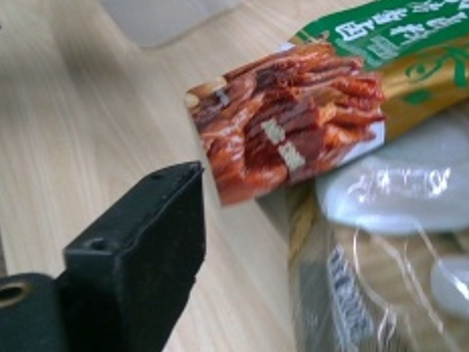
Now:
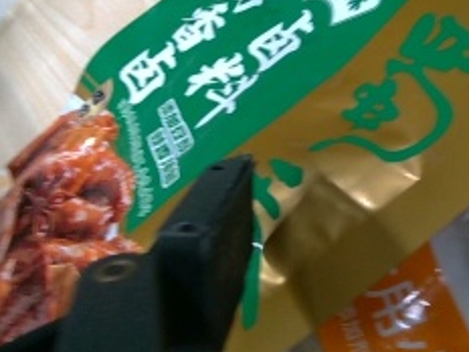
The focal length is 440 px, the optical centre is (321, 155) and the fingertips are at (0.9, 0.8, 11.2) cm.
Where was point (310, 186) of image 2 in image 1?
out of view
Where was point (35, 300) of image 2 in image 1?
[287, 106]
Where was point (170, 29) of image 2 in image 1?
[368, 15]
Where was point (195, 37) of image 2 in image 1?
[386, 19]
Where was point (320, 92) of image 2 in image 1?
out of view
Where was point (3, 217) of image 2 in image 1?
[239, 85]
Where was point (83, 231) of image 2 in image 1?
[321, 80]
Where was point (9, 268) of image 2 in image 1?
[259, 97]
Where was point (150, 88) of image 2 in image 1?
[357, 35]
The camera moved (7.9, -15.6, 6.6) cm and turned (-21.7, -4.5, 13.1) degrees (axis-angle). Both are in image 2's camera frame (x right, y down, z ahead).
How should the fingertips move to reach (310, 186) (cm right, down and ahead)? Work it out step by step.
Match in image 1: out of view, so can't triangulate
Depth ≈ 10.9 cm
Right of the camera = (x - centre x) × depth / focal length = (310 - 321) × 10.9 / 440 = -0.3 cm
Down from the camera = (y - centre y) × depth / focal length = (186 - 155) × 10.9 / 440 = 0.8 cm
Offset = (right, down, depth) - fingertips = (-0.3, 0.8, 10.9) - (0.9, 0.8, 11.2) = (-1.2, 0.0, -0.3) cm
Would closing now pinch that exact spot? yes
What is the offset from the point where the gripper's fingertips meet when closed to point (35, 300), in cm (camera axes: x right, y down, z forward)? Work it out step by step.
Match in image 1: (287, 106)
Lens distortion: small
Without the rotation = (287, 106) rotated by (21.7, 4.5, -13.1) degrees = (288, -71)
Disparity in y = -71 - 300 = -371 px
Pixels from centre = -71 - 155 = -226 px
Depth = (focal length × move down - pixels from centre × move ahead) / disparity = (440 × (-15.6) - (-226) × 6.6) / (-371) = (-6864 - (-1491.6)) / (-371) = -5372.4 / (-371) = 14.5 cm
Right of the camera = (x - centre x) × depth / focal length = (35 - 321) × 14.5 / 440 = -9.4 cm
Down from the camera = (y - centre y) × depth / focal length = (300 - 155) × 14.5 / 440 = 4.8 cm
Offset = (right, down, depth) - fingertips = (-9.4, 4.8, 14.5) - (0.9, 0.8, 11.2) = (-10.3, 4.0, 3.3) cm
Would closing now pinch that exact spot? no
